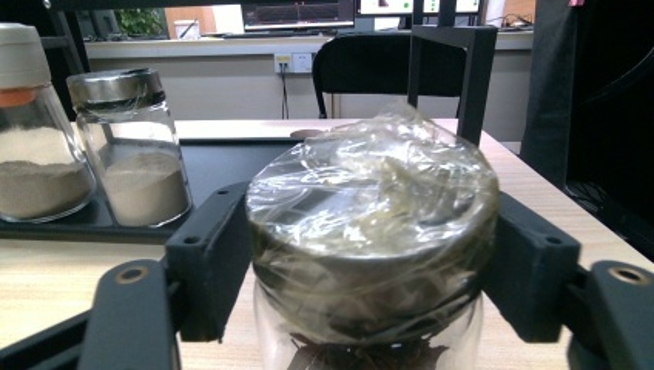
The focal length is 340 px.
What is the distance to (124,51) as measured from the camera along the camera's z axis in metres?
1.640

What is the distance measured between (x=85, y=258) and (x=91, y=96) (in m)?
0.121

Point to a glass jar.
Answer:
(370,232)

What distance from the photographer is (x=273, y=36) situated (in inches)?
66.11

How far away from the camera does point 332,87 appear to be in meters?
1.054

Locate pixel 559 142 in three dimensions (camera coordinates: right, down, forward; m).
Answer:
(0.871, -0.164, 1.239)

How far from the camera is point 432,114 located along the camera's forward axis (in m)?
1.666

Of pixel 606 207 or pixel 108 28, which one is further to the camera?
pixel 108 28

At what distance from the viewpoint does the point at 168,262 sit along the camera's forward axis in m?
0.068

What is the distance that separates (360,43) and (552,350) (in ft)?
2.951

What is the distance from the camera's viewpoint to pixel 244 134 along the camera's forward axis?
50.5 centimetres

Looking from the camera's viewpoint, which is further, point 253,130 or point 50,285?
point 253,130

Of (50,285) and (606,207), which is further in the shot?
(606,207)

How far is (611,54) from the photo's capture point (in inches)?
43.69

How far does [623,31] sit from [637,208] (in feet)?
1.885

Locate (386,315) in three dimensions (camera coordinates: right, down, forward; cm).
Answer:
(1.1, 2.3, 5.9)

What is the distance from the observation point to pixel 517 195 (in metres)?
0.319

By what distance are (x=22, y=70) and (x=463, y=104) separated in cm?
26.9
